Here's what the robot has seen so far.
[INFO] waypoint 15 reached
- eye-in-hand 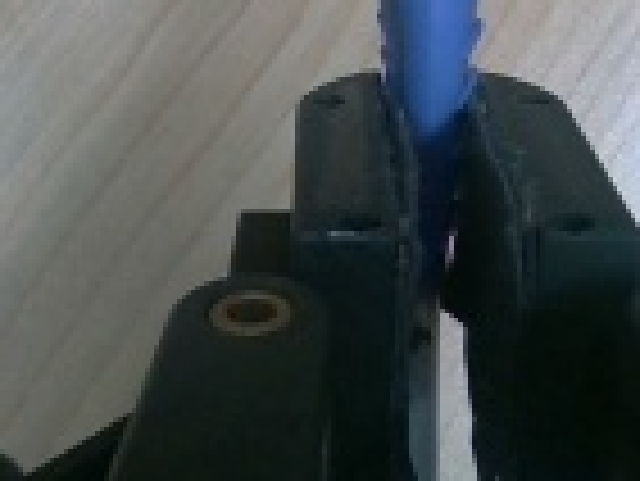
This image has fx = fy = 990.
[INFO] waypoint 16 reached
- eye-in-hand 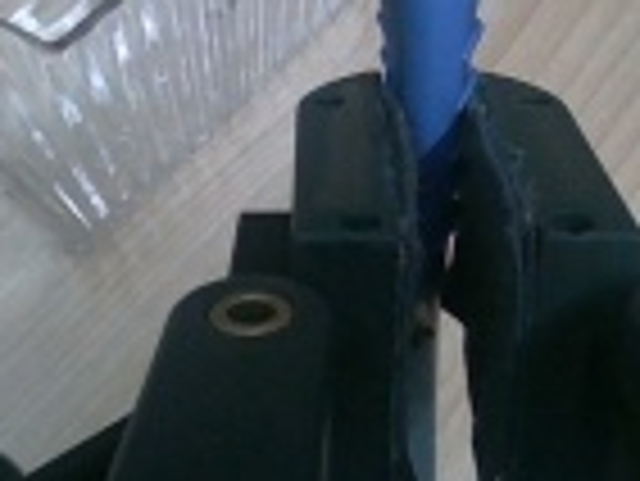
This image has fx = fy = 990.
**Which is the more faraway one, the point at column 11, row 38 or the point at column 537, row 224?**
the point at column 11, row 38

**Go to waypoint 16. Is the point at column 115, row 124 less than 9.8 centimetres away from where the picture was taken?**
no

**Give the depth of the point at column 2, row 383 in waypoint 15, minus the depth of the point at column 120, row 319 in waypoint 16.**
-4.9 centimetres

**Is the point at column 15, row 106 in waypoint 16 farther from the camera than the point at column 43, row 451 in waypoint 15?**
no

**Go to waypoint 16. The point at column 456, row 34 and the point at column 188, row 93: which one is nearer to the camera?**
the point at column 456, row 34

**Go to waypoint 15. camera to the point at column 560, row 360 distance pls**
7.9 centimetres

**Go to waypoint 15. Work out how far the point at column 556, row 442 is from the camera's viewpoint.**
8.2 centimetres

